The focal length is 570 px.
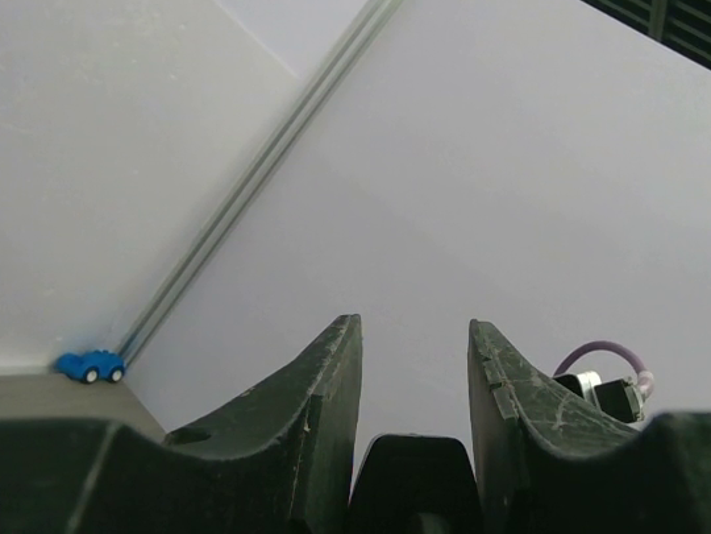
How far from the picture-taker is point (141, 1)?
677 mm

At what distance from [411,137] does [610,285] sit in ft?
1.230

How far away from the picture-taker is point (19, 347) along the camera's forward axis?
33.62 inches

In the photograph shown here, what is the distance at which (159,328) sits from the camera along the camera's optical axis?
1.012 metres

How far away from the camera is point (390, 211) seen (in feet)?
2.886

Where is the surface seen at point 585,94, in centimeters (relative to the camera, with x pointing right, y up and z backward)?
(33.4, 25.1, -79.0)

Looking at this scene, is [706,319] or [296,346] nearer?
[706,319]

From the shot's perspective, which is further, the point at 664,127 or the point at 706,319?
the point at 664,127

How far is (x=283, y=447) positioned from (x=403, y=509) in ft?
0.172

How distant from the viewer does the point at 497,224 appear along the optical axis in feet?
2.653

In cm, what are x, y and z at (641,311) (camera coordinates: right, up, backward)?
(37.7, -5.9, -70.9)

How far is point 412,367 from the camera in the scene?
82.1 centimetres

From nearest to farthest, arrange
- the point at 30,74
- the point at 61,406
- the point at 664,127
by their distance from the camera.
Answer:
the point at 30,74
the point at 664,127
the point at 61,406

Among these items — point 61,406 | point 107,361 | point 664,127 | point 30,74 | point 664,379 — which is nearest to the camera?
point 30,74

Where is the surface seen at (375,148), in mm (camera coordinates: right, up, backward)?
(35, 189, -910)

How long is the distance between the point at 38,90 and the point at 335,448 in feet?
2.238

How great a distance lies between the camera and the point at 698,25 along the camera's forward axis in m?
1.614

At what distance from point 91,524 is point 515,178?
825 mm

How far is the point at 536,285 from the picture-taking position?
0.770 metres

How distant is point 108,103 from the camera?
0.724 metres

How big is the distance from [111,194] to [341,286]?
34.3 centimetres

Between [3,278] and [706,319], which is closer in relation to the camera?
[706,319]

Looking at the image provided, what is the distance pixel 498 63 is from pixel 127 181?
56.5cm
